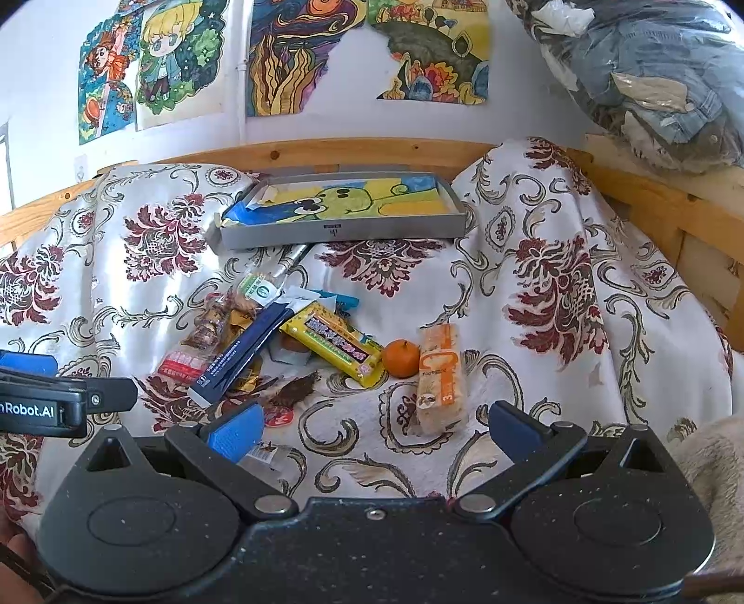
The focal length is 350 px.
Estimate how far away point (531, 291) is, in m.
0.337
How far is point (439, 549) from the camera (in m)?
0.045
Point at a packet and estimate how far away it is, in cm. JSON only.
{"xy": [440, 395], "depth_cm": 23.7}
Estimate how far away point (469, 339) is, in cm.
34.8
